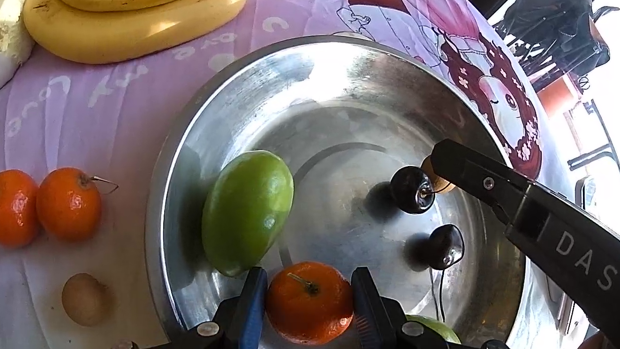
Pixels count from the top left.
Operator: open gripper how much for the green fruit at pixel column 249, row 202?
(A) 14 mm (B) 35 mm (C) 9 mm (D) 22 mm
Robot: B
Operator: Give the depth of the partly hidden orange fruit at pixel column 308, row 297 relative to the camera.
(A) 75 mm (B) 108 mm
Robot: B
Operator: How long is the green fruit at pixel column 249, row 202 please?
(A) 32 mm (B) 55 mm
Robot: B
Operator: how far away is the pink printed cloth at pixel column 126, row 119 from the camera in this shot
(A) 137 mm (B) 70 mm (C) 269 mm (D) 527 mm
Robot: A
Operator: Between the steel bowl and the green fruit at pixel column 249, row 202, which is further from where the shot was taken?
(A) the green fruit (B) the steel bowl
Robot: B
